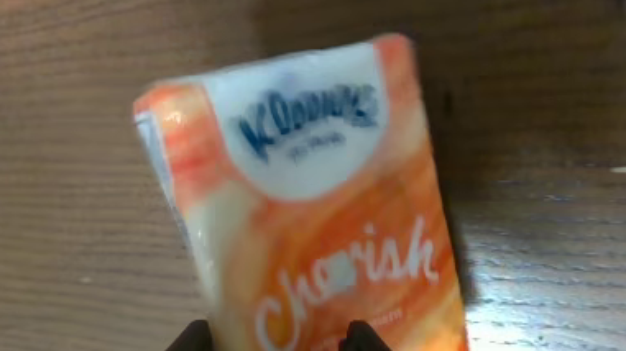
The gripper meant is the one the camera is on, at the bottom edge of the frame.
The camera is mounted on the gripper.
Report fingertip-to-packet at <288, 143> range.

37 millimeters

